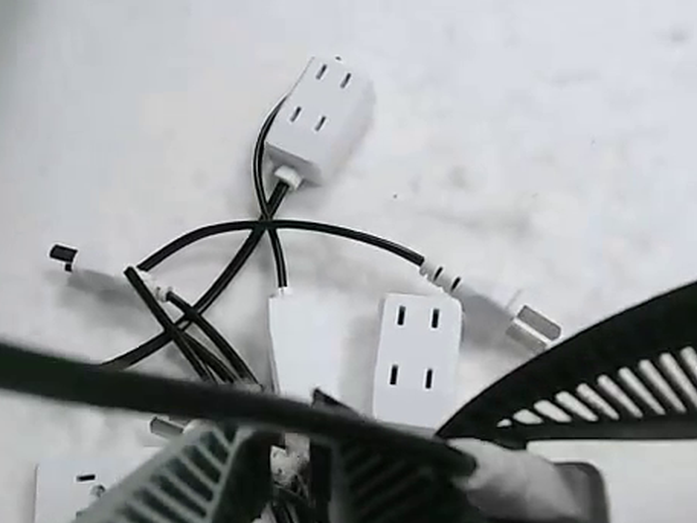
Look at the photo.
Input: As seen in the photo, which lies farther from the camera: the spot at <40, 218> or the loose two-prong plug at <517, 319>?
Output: The spot at <40, 218>.
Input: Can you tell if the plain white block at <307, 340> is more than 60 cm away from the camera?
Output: No.
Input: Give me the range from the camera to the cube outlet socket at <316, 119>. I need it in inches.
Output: 11.2 in.
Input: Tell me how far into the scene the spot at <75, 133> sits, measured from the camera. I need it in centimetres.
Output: 32.6 cm.
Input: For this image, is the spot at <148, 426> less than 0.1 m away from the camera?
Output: No.
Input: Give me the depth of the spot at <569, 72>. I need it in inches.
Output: 11.9 in.
